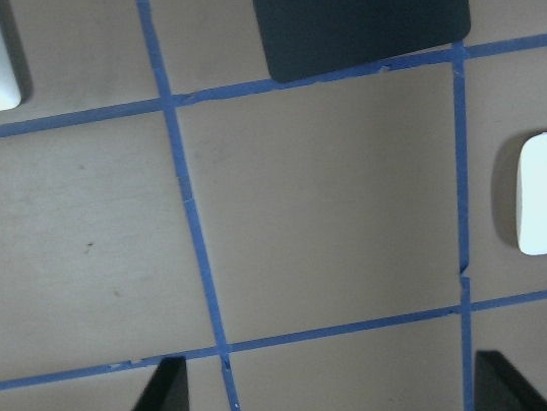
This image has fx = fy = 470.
Report the depth value at pixel (260,363). No need to be exact. Say it as you would aloud.
forty-seven centimetres
Which lies at the greater depth: pixel (14,58) or pixel (240,304)?
pixel (240,304)
ok so pixel (509,377) and pixel (239,319), which one is further away from the camera in this shot
pixel (239,319)
At what distance from the camera does pixel (234,193) appear? No need to be exact. Say it as you would aloud.
forty-one centimetres
Measure the straight-line distance from pixel (240,304) to pixel (58,99). No need to be exact. Say it as you would aloud.
twenty-four centimetres
Estimate the camera's range to pixel (58,99). No need to be exact. Say it as you would aloud.
thirty-eight centimetres
Find the distance between pixel (260,363) and pixel (239,319). No need to be exact. Say it as you would aloud.
five centimetres
